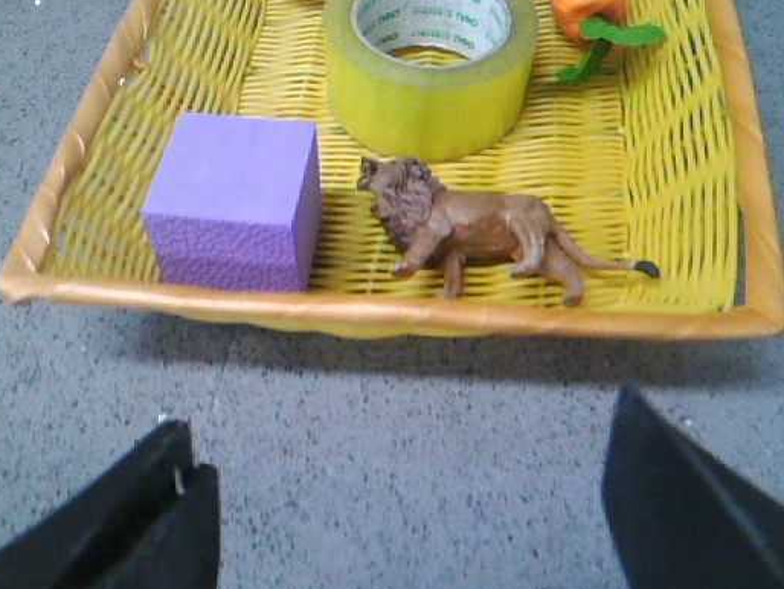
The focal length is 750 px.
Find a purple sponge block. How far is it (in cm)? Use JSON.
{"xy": [231, 212], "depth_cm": 29.2}
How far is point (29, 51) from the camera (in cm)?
47.4
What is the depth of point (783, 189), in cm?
38.3
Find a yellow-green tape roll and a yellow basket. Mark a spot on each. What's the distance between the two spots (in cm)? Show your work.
Yellow-green tape roll: at (427, 112), depth ≈ 36.3 cm
Yellow basket: at (647, 159), depth ≈ 36.5 cm
Difference across the image ≈ 10.9 cm
Depth difference = 36.5 − 36.3 = 0.2 cm
Total distance = √(difference across the image² + depth difference²) = √(10.9² + 0.2²) = 10.9 cm
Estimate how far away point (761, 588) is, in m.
0.071
